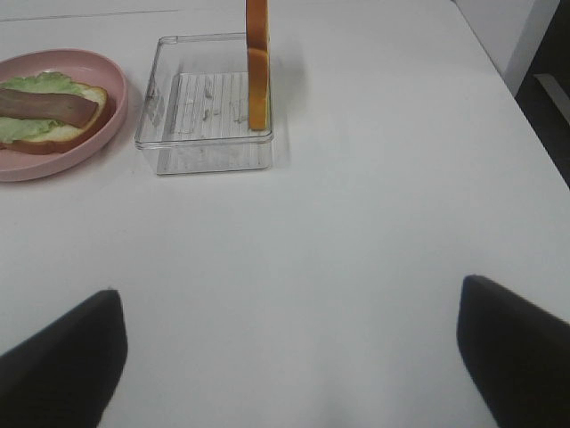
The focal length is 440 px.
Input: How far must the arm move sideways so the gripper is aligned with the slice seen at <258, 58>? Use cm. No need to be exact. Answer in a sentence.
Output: With respect to the gripper tips, the lateral displacement of the slice seen at <258, 58> is 2 cm to the left.
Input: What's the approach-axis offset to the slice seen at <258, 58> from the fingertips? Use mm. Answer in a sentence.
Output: Moving straight along its axis, the tool tip reaches the level of the slice seen at <258, 58> after 343 mm.
